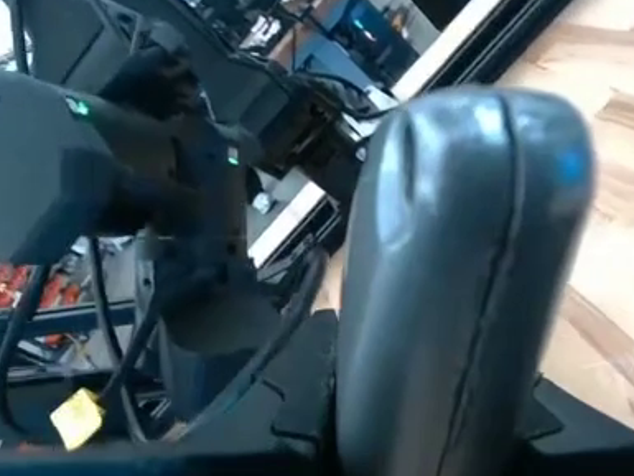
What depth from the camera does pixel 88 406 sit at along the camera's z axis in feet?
0.74

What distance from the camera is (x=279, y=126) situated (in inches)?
17.77

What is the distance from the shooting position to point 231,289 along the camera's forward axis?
0.844 ft

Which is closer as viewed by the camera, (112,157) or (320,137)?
(112,157)

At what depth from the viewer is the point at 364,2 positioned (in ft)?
6.53

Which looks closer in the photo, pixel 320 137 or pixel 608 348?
pixel 608 348

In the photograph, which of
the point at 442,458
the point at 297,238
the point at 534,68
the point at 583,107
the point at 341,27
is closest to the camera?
the point at 442,458

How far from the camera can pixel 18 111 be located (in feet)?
0.65

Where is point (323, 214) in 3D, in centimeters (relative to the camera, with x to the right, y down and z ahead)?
(0.7, -2.3, 53.4)

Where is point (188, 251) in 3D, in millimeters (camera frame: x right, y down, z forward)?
(-60, 6, 253)

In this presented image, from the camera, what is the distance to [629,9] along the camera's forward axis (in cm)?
38.3

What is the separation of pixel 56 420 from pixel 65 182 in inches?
4.19

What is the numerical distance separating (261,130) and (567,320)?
11.11 inches

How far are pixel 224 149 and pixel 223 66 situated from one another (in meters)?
0.20

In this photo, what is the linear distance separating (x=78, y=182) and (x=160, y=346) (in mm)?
86

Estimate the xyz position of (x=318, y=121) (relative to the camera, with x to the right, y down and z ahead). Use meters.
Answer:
(0.002, -0.102, 0.470)

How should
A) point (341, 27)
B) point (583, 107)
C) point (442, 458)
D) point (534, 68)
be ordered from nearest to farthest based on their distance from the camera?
point (442, 458) → point (583, 107) → point (534, 68) → point (341, 27)

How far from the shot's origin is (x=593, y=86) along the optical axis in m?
0.37

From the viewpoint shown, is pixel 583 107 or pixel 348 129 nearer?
pixel 583 107

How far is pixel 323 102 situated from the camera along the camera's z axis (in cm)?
46.4

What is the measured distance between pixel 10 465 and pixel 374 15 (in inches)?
84.87

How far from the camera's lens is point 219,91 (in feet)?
1.45

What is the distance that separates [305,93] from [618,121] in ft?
0.78
